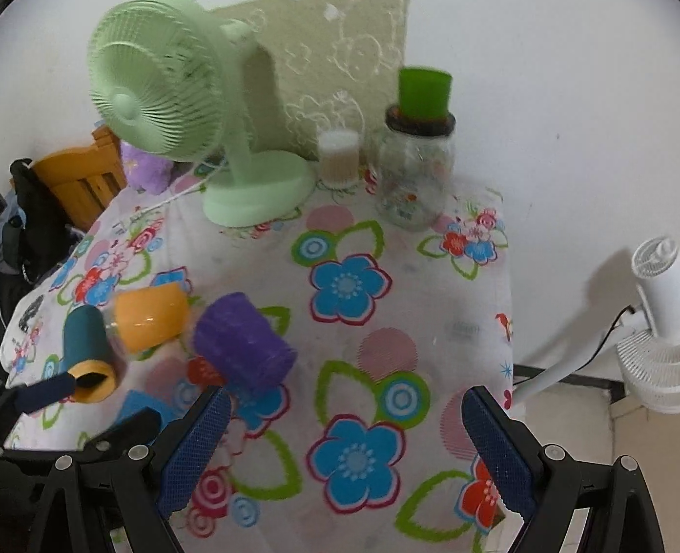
Are the camera and the spot at (132,399) separated by more than 300 millimeters? Answer: no
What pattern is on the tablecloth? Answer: Colourful flowers, leaves and circles
What is the distance between the camera and point (238,230)? Answer: 384 millimeters
Estimate the extra distance from the camera to point (559,282) compared with point (152,262). Answer: 152 millimeters
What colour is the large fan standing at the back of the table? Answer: Pale green
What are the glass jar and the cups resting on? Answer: A table covered with a cloth
